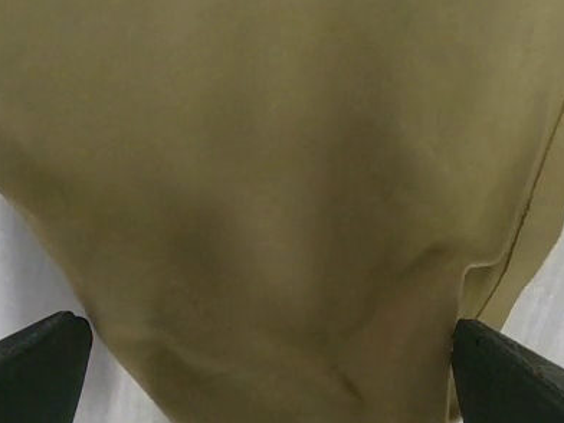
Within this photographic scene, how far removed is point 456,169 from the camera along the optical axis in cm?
14.7

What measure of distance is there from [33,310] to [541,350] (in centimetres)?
13.4

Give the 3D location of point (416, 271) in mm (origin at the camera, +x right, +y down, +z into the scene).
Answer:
(33, 15, 152)

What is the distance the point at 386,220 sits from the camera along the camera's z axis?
0.490 ft

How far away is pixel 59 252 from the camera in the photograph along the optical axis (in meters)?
0.148

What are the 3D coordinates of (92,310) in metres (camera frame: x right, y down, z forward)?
(-0.046, 0.024, 0.152)

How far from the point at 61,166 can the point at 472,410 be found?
0.347 ft

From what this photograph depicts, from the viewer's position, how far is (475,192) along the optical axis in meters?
0.149

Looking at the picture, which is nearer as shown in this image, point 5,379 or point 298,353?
point 5,379

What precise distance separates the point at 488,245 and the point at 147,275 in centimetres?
8.3

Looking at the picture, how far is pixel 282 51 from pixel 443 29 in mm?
36

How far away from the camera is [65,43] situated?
0.139 metres

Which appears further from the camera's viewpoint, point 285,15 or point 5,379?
point 285,15

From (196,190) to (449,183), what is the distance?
0.060m

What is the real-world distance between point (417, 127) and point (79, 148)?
0.077m

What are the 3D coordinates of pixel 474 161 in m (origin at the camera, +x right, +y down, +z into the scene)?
(0.045, -0.011, 0.147)

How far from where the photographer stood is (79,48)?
139 mm

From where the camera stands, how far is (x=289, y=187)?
0.484 feet

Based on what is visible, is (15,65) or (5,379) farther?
(15,65)

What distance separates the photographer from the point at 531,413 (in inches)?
3.81

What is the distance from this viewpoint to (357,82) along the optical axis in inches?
5.67
